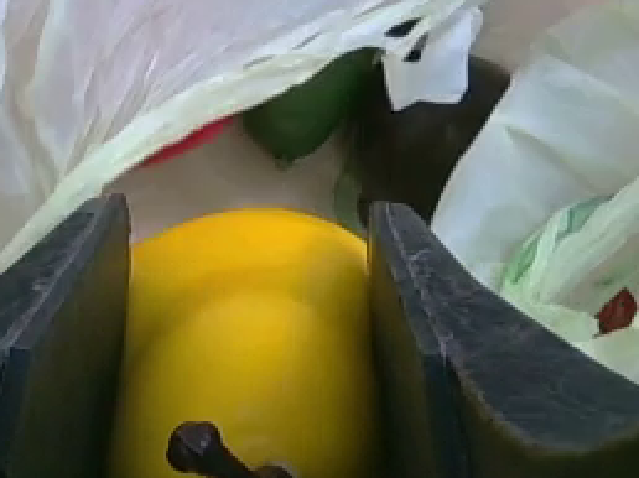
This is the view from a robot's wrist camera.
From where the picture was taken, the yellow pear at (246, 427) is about 110 millimeters away.
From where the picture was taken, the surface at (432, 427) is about 76 millimeters away.
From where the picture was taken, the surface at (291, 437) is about 110 millimeters away.
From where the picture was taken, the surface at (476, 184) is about 250 millimeters away.
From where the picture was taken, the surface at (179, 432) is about 106 millimeters away.
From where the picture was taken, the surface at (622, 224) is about 237 millimeters away.
